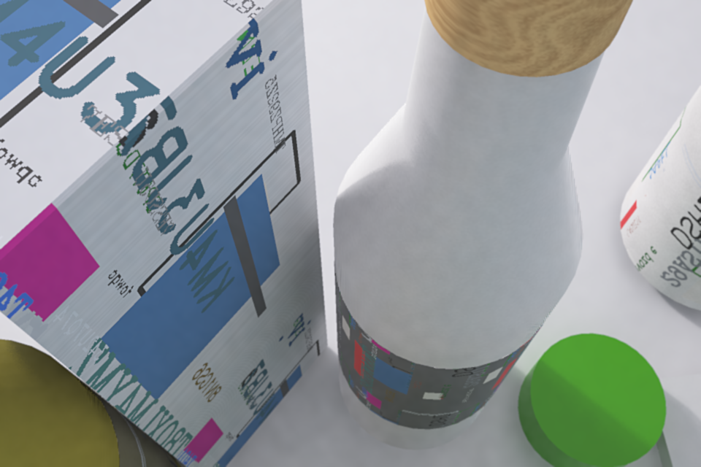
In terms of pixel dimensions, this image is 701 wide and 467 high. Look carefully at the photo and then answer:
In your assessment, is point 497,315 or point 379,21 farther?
point 379,21

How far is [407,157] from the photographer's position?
147 millimetres

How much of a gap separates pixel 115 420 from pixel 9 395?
4.5 centimetres

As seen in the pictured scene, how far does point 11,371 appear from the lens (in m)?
0.17

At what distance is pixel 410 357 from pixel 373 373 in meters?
0.03

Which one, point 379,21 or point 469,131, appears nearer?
point 469,131

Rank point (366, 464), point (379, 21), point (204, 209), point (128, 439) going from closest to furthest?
1. point (204, 209)
2. point (128, 439)
3. point (366, 464)
4. point (379, 21)

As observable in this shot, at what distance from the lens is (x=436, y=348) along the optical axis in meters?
0.18

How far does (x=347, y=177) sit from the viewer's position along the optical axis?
0.601 feet

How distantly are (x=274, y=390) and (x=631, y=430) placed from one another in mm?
130

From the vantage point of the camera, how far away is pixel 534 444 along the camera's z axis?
11.54 inches

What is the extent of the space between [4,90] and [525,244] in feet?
0.32

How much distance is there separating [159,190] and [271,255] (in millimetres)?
67

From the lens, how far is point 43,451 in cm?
16.1

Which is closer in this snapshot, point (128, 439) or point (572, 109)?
point (572, 109)

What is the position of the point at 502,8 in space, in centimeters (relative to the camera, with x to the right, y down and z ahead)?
(2.0, -2.9, 9.9)

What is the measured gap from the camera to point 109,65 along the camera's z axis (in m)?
0.12

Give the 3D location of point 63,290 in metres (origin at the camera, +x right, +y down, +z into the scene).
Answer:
(-0.047, 0.009, 0.125)

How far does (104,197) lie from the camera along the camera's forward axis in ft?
0.39

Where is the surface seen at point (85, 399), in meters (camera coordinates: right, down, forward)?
(-0.062, 0.039, 0.179)

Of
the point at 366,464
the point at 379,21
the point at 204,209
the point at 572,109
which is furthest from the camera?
the point at 379,21

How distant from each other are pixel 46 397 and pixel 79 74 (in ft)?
0.27

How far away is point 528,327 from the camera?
17.5 cm
